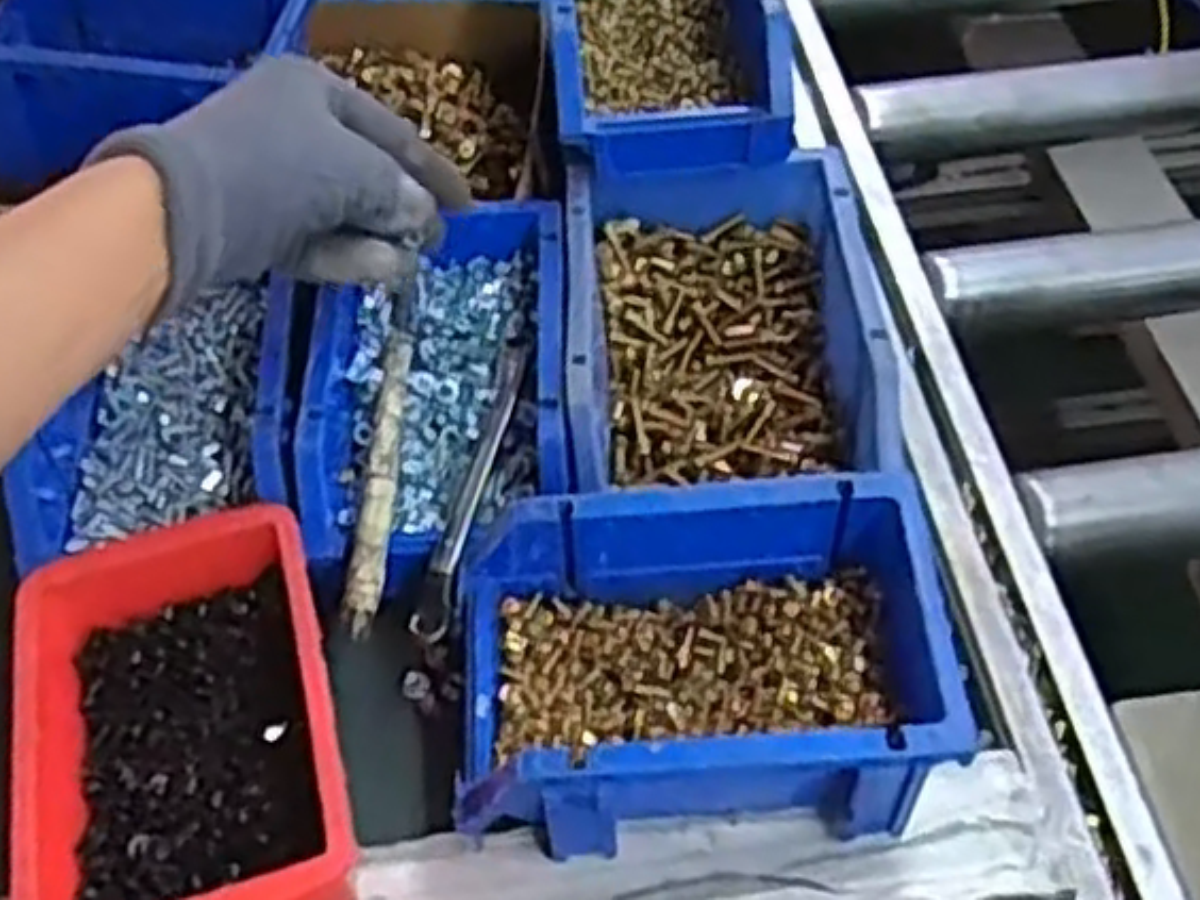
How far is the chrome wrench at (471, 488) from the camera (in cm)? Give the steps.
Edge pixels: (526, 331), (423, 644)
Physical size across the view: about 12.9 cm
Size in pixels = sqrt((526 - 423)^2 + (644 - 331)^2) = 330 px
Focal length: about 1350 px
Depth = focal length * physical size / size in pixels = 1350 * 12.9 / 330 = 52.8 cm
